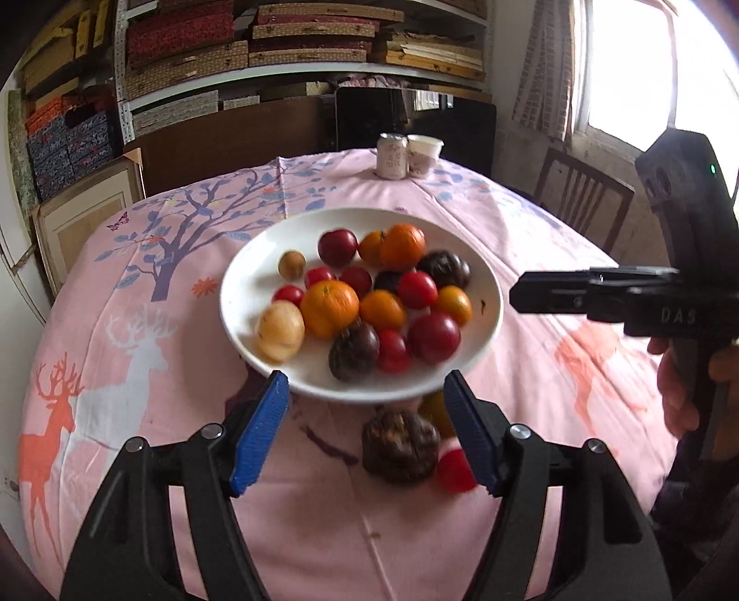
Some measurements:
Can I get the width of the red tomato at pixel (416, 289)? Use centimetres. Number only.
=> 3.0
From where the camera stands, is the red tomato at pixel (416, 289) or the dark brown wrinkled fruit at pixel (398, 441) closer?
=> dark brown wrinkled fruit
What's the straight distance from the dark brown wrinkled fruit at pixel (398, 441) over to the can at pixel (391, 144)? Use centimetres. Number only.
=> 52.3
